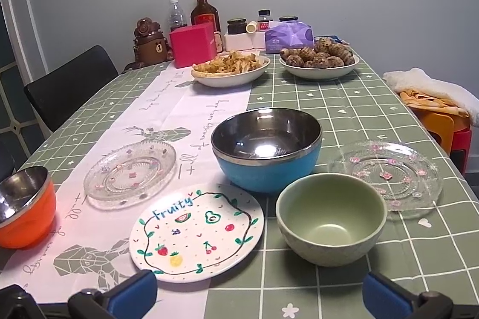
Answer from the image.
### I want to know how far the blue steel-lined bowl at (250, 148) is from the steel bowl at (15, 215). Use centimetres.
30.9 centimetres

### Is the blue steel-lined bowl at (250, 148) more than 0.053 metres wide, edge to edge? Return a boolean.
true

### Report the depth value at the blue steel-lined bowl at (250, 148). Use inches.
15.7 inches

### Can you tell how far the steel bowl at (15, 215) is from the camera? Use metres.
0.300 metres

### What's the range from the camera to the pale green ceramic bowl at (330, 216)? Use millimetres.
328 millimetres

